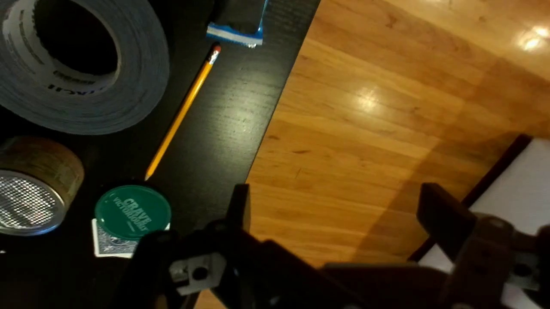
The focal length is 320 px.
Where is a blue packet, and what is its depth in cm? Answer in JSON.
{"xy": [235, 34], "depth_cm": 28.8}
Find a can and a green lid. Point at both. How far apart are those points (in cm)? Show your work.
Can: pixel (42, 171), depth ≈ 29.4 cm
Green lid: pixel (132, 212), depth ≈ 39.0 cm
Difference in the image plane ≈ 6.8 cm
Depth difference = 39.0 - 29.4 = 9.6 cm
Straight-line distance = sqrt(difference in the image plane^2 + depth difference^2) = sqrt(6.8^2 + 9.6^2) = 11.8 cm
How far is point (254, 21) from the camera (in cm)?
28.3
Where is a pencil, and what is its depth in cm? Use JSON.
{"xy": [182, 114], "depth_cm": 33.7}
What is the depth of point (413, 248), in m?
1.829
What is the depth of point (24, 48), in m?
0.255
